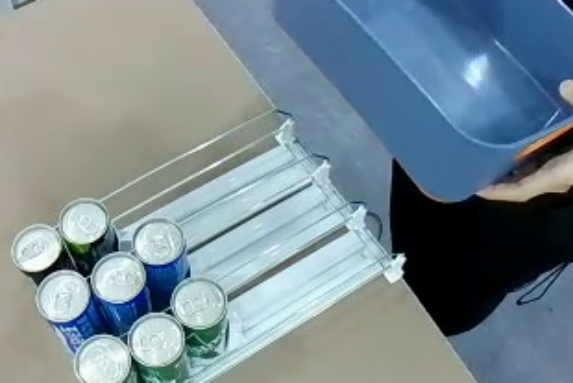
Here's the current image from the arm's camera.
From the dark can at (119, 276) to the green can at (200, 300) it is 8.0 centimetres.
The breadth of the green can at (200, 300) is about 4.2 centimetres.
